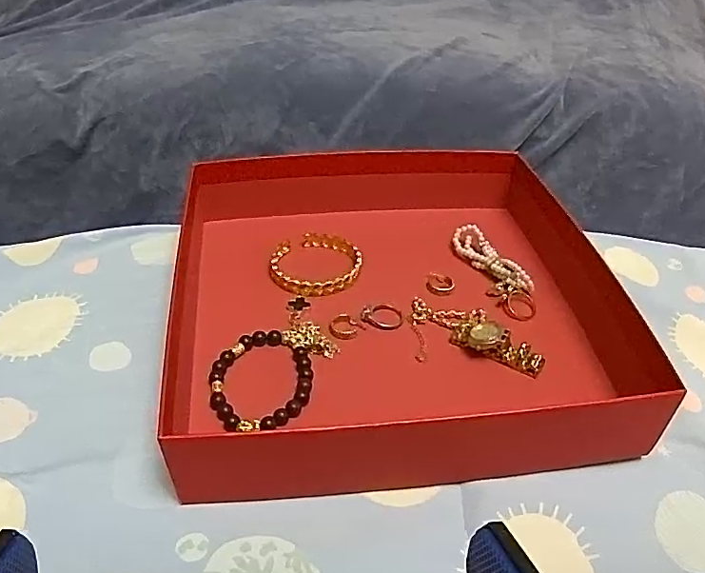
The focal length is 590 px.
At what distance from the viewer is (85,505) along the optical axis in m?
0.23

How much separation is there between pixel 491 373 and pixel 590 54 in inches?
31.38

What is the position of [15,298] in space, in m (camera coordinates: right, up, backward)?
(-0.223, -0.002, -0.348)

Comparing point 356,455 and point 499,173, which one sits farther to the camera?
point 499,173

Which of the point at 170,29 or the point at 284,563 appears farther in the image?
the point at 170,29

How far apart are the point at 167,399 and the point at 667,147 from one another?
0.89 meters

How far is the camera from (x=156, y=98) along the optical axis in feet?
2.48

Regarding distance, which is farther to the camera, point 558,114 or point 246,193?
point 558,114

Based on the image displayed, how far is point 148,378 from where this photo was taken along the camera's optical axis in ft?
0.98

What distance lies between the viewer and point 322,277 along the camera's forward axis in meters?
0.38

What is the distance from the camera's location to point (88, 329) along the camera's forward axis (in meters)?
0.33

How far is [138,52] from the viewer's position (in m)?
0.80

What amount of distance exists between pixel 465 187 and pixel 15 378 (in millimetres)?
336

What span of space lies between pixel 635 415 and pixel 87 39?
97.6cm

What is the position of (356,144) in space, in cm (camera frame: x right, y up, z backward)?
(0.9, 19.8, -80.5)

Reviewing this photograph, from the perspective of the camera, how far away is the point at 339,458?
0.23m

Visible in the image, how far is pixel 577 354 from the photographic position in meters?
0.33
